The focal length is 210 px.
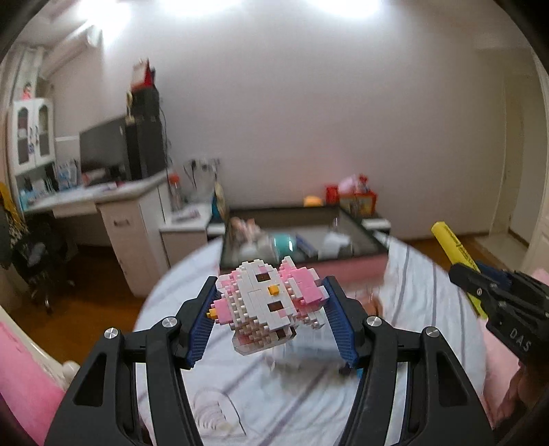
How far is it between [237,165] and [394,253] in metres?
1.23

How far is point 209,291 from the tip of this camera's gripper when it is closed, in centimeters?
4.5

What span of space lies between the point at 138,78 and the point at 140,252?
108.3 cm

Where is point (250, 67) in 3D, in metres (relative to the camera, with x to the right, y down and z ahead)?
(-0.125, -1.061, 1.127)

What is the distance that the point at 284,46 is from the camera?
1.06 m

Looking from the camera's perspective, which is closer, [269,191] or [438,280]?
[438,280]

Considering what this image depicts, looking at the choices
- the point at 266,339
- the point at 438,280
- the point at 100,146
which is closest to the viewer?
the point at 266,339

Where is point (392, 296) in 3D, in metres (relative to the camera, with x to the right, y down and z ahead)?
(0.199, 0.115, 0.286)

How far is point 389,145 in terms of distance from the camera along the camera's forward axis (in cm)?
138.5

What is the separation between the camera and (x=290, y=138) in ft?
4.45

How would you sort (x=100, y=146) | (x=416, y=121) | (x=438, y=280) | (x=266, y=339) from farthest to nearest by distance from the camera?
1. (x=416, y=121)
2. (x=100, y=146)
3. (x=438, y=280)
4. (x=266, y=339)

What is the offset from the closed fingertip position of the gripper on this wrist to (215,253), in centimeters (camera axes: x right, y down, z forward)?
(-11.0, 2.1, 29.4)

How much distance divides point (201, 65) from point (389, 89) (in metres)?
1.41

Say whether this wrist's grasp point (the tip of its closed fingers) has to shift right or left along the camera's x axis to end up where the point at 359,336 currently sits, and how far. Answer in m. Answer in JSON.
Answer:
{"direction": "right", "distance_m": 0.033}

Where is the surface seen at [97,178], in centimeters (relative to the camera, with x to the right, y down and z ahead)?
(-139.0, -38.4, 126.7)

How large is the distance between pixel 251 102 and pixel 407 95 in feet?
4.15

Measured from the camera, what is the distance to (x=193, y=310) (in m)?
0.08

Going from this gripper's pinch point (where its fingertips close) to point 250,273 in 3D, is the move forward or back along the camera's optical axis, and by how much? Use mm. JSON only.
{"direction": "back", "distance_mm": 34}

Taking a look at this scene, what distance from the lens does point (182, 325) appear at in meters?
0.07

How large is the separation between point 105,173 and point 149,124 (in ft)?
2.10

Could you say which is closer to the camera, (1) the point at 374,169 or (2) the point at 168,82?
(2) the point at 168,82

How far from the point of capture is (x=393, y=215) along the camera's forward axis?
1636 mm

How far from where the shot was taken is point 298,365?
0.18m

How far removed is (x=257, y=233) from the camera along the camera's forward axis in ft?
1.40

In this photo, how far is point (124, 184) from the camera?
1.03m

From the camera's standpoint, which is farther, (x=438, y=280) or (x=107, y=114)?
(x=107, y=114)

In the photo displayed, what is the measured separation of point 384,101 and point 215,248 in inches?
63.80
